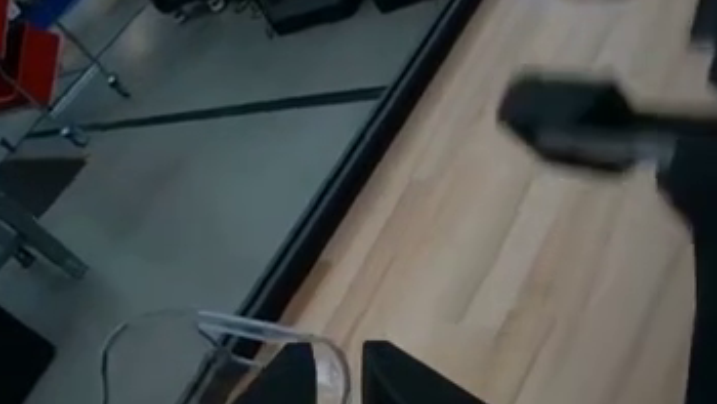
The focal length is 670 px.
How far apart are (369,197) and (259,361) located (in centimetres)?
14.5

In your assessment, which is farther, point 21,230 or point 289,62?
point 289,62

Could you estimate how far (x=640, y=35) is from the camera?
0.463m

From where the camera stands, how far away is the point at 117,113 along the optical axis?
3.724 metres

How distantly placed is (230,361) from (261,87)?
8.486 ft

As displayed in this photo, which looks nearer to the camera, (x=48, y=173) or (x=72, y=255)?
(x=72, y=255)

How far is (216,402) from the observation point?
1.357 ft

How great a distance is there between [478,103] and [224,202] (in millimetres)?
1960

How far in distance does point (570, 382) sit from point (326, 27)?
2.806 m

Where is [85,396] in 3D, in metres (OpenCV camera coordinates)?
(-0.869, 0.617, 1.974)

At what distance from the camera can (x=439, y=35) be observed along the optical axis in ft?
1.871

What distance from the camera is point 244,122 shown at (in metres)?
2.755

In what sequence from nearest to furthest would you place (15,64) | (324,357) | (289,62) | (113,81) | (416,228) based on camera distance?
(324,357)
(416,228)
(289,62)
(15,64)
(113,81)

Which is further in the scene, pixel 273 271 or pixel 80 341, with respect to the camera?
pixel 80 341

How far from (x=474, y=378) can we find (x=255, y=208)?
6.354 feet

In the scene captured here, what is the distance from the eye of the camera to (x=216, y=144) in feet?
8.992

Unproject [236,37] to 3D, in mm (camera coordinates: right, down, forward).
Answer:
(-654, -864, 3533)

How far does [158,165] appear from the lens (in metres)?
2.920

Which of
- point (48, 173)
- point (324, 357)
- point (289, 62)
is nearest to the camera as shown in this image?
point (324, 357)

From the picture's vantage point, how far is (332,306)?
1.395 feet

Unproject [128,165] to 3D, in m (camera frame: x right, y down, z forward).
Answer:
(-1.117, -0.181, 3.119)

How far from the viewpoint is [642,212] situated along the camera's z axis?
0.360 meters

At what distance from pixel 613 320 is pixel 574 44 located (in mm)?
237
